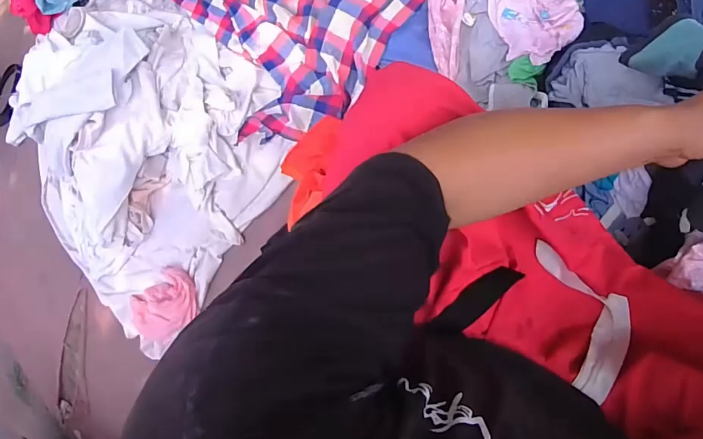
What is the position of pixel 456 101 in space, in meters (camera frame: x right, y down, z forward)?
(0.105, -0.118, 0.446)

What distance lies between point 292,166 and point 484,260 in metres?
0.642

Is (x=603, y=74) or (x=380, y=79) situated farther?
(x=603, y=74)

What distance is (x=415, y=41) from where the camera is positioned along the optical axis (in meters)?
0.948

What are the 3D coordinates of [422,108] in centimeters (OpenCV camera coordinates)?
(6.9, -10.7, 43.7)

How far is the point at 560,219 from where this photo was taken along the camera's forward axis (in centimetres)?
56.1

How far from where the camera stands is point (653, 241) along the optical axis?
695mm

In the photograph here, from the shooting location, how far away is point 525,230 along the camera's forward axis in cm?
55.3

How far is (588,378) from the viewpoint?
0.452m

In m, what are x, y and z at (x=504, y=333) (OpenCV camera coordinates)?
(0.163, 0.129, 0.479)

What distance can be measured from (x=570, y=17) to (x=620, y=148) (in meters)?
0.581

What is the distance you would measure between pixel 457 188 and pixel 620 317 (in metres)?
0.348

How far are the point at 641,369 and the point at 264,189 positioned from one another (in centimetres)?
88.7

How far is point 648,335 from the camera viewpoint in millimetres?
476

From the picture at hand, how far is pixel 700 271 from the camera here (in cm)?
54.5

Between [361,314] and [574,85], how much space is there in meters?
0.676

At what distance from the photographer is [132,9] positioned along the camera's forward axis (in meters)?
1.106

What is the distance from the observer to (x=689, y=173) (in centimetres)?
36.9

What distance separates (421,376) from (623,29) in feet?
2.371
